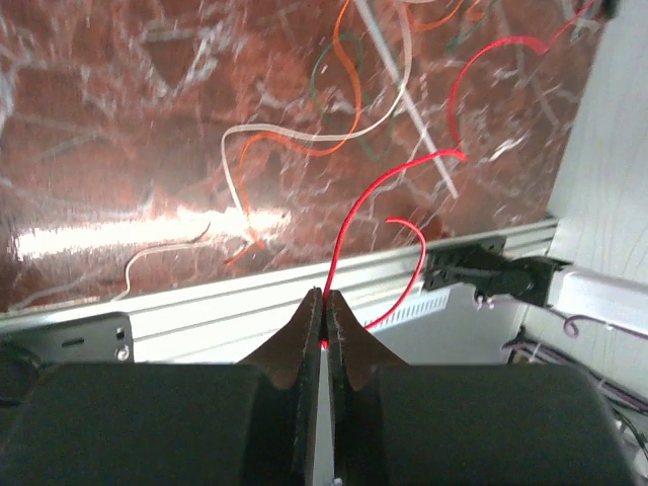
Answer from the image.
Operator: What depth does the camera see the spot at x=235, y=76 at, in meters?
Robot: 0.331 m
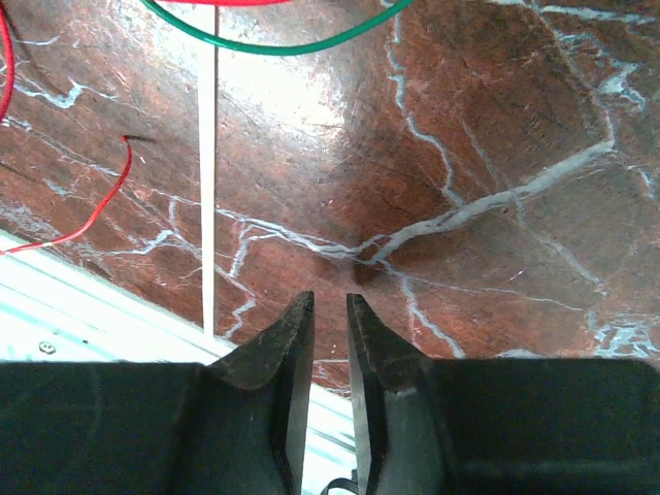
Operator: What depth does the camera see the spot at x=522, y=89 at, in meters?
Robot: 0.102 m
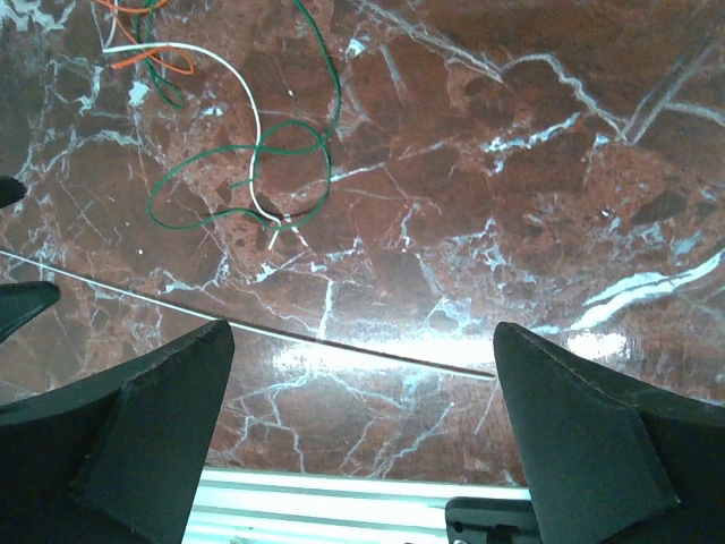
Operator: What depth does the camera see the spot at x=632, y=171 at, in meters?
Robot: 0.246 m
